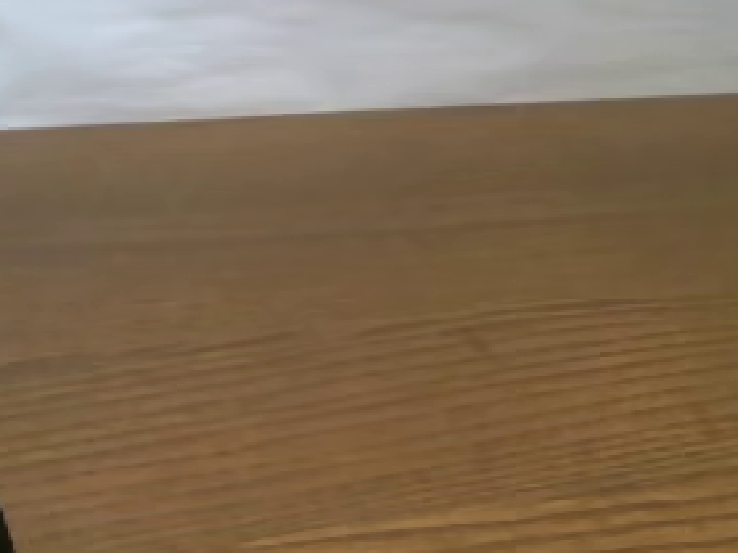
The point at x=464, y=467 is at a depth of 33.7 centimetres.
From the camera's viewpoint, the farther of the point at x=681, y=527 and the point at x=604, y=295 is the point at x=604, y=295.
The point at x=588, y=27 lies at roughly 62.3 centimetres from the camera.
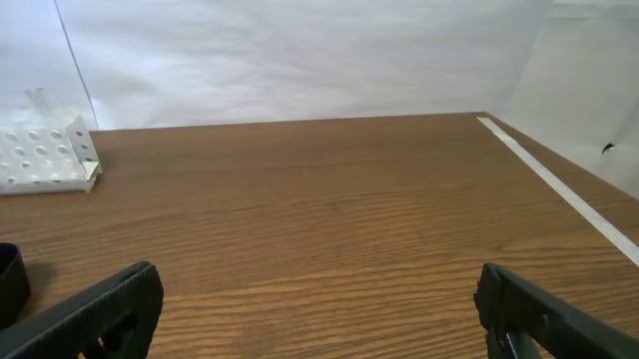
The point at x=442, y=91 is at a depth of 66.5 centimetres.
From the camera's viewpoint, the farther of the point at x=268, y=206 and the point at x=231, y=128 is the point at x=231, y=128.
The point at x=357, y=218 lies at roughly 38.9 centimetres from the camera.
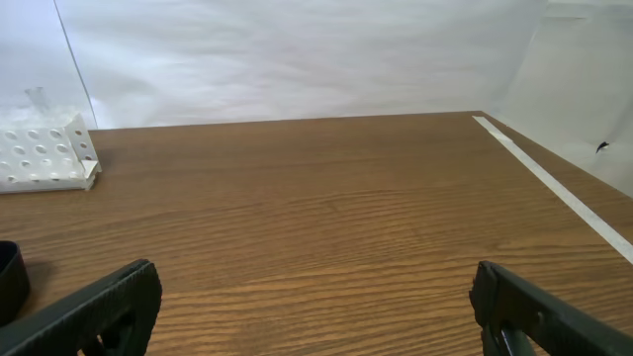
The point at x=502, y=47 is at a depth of 64.2 centimetres.
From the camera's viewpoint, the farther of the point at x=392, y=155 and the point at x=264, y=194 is the point at x=392, y=155.
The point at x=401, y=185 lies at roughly 45.2 centimetres from the camera.
